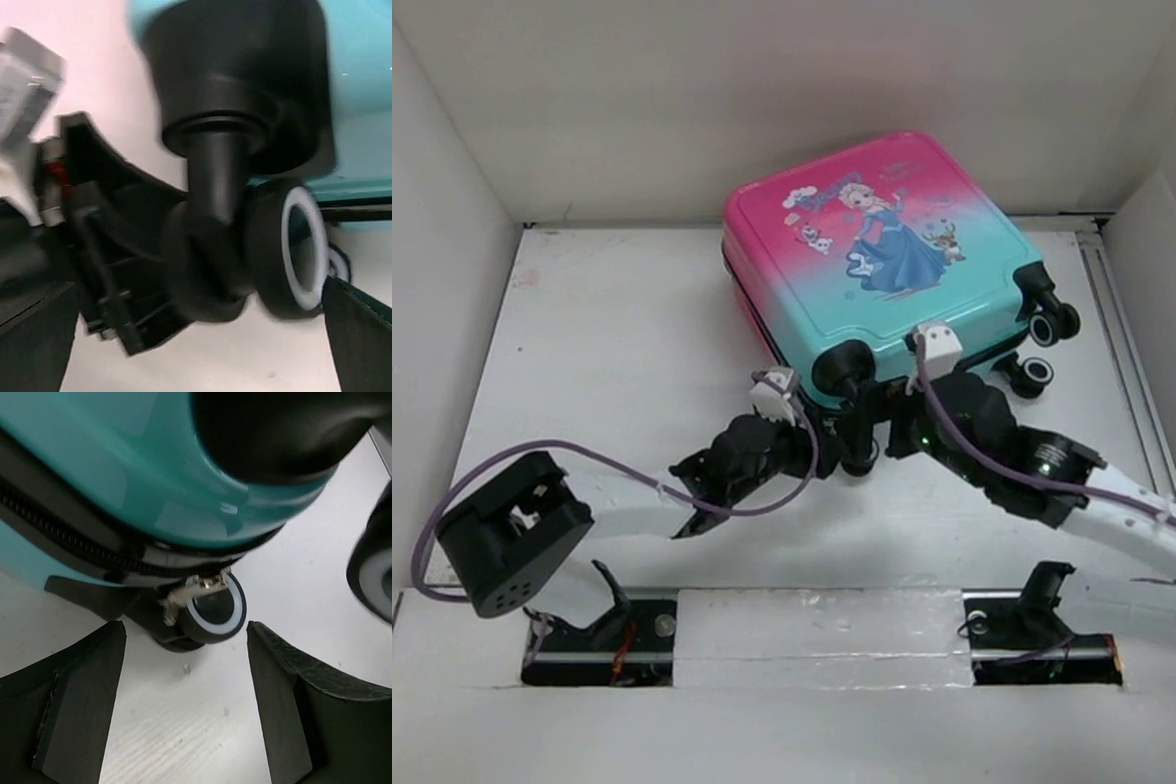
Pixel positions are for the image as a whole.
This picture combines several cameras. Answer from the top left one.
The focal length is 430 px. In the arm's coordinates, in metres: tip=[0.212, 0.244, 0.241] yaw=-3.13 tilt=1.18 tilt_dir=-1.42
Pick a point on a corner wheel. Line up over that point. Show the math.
Corner wheel: pixel (298, 251)
Spot straight below the gripper: (295, 328)
Offset right in the picture ≈ 0.030 m
Offset up in the picture ≈ 0.020 m
Picture right, in the arm's axes = (cos(yaw), sin(yaw)) = (cos(-3.13), sin(-3.13)) = (-1.000, -0.012)
Picture up, in the arm's axes = (-sin(yaw), cos(yaw)) = (0.012, -1.000)
Move = offset right · picture right + offset up · picture up = 0.030 · (-1.000, -0.012) + 0.020 · (0.012, -1.000) = (-0.030, -0.020) m
Goal = tip + move = (0.212, 0.244) + (-0.030, -0.020) = (0.182, 0.224) m
Length of the move = √((-0.030)² + (-0.020)²) = 0.036 m
Lined up already (within 0.02 m)? 0.036 ≥ 0.02, so no
